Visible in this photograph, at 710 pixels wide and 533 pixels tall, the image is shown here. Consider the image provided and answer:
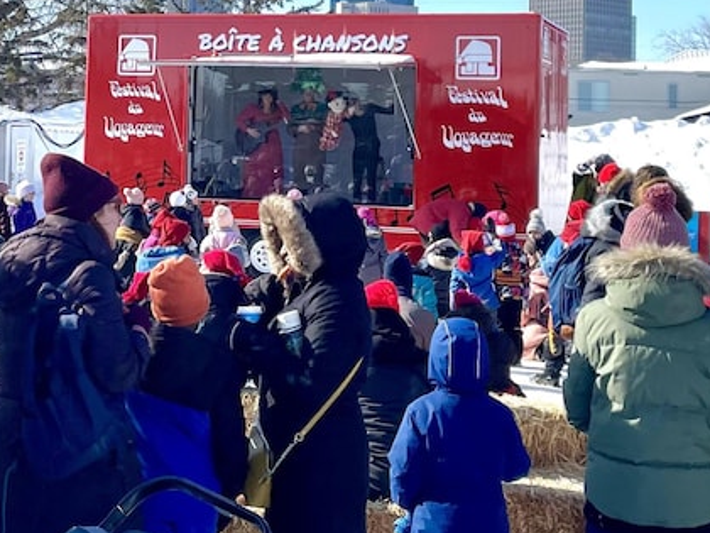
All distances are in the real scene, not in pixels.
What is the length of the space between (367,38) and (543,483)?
8.10m

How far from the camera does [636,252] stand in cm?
444

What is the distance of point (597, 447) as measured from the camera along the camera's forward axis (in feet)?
14.8

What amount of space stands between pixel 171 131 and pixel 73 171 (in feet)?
33.8

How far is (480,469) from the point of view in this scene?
4.88m

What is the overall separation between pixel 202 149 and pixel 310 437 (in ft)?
34.1

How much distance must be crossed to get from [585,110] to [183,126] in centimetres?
6710

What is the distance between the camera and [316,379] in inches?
179

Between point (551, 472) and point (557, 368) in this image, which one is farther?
point (557, 368)

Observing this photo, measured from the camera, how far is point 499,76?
1401 centimetres

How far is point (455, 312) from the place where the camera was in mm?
5946

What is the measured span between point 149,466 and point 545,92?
34.2ft

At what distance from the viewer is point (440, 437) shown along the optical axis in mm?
4896

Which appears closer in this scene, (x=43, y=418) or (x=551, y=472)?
(x=43, y=418)

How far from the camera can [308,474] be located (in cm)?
461

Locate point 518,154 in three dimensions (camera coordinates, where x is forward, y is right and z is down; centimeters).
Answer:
(1390, 159, -111)

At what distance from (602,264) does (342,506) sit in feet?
3.80

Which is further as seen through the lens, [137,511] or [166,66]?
[166,66]

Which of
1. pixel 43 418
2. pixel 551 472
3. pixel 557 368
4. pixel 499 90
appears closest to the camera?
pixel 43 418

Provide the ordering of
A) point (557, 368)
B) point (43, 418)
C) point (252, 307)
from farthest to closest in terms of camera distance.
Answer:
point (557, 368) → point (252, 307) → point (43, 418)

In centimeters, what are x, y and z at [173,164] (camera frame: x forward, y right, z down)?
(1456, -194, -109)

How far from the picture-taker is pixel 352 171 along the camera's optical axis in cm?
1483

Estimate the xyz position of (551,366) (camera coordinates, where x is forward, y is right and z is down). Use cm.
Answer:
(1119, 153, 79)
